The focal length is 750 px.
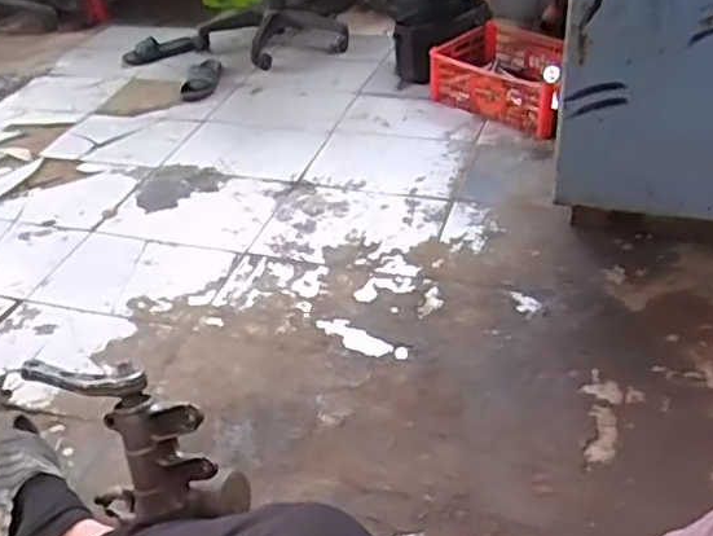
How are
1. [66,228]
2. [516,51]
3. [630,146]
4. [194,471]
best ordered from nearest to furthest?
1. [194,471]
2. [630,146]
3. [66,228]
4. [516,51]

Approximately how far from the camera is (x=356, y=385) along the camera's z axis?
4.161 feet

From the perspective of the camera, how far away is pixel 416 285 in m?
1.45

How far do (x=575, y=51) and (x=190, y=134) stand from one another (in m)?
1.11

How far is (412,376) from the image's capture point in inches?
50.00

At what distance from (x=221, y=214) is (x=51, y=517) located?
82.4 centimetres

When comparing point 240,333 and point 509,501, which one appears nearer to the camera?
point 509,501

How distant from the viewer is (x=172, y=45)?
7.733 feet

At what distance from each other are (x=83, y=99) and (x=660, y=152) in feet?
5.45

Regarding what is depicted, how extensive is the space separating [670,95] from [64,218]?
51.40 inches

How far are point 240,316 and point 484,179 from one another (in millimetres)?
634

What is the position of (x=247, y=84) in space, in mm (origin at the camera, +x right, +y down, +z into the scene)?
(-321, -541, 2190)

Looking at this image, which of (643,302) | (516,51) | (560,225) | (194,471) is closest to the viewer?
(194,471)

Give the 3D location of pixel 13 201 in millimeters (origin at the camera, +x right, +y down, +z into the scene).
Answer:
(-827, -161, 1787)

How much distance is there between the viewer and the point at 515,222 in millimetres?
1536

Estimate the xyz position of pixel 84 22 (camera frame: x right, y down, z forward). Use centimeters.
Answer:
(-94.8, -85.6, 257.6)

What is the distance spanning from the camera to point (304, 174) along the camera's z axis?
1.80 m

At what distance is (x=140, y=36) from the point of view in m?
2.37

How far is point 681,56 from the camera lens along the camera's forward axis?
1.04 meters

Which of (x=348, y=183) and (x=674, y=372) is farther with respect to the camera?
(x=348, y=183)

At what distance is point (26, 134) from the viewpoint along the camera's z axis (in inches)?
81.02

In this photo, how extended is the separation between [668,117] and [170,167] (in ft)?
3.99

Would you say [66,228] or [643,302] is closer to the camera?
[643,302]
